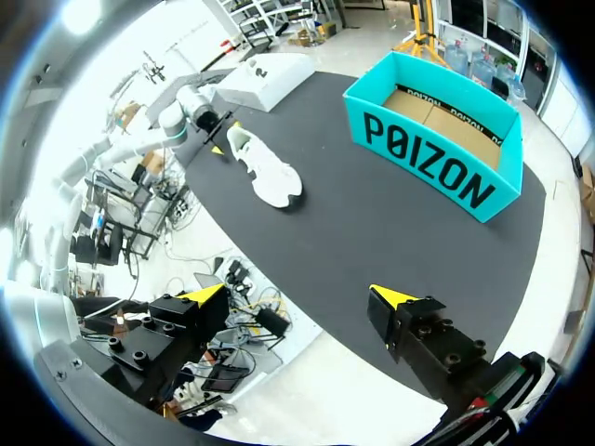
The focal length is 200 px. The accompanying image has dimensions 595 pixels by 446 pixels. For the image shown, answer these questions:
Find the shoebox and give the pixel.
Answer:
(432, 153)

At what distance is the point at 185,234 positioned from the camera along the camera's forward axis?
170.4 cm

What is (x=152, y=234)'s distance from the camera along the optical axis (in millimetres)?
1797

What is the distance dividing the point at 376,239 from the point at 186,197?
2.032 metres

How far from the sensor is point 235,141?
0.520 m

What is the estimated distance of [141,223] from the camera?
1.648 m

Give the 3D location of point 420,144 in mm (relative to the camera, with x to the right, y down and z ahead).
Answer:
(232, -143, 304)

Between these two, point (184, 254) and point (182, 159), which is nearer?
point (182, 159)

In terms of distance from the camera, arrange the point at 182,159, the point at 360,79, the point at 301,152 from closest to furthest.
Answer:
the point at 360,79 < the point at 301,152 < the point at 182,159

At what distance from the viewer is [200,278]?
110.6cm

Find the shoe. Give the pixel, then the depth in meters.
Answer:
(264,172), 0.448 meters

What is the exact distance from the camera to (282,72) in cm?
57.2

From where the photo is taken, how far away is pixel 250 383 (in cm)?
75.0

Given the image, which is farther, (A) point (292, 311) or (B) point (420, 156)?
(A) point (292, 311)

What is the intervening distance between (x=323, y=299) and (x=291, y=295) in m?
0.075

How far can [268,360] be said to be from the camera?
855mm

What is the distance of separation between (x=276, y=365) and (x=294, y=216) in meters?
0.917

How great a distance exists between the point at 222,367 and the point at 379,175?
1.019 meters

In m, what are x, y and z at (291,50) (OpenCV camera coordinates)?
(-0.127, -2.819, 2.393)
